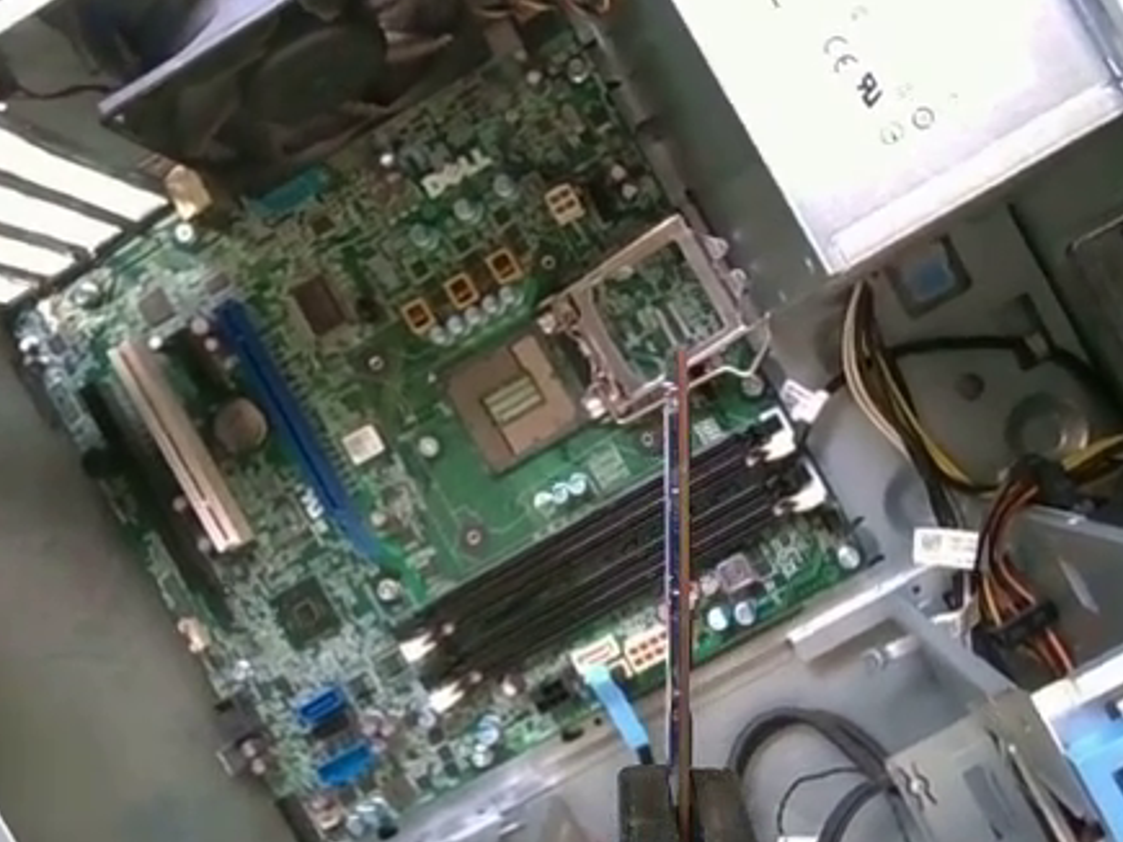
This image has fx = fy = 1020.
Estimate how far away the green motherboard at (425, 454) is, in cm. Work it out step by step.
True span ~ 24.3 cm
Opposite edges: (162, 586), (734, 300)
Span in pixels = sqrt((734 - 162)**2 + (586 - 300)**2) = 640 px
Distance = focal length * true span / span in pixels = 1020 * 24.3 / 640 = 38.7 cm
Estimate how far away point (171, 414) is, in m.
0.380
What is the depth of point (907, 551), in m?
0.382
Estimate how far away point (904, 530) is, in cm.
38.2
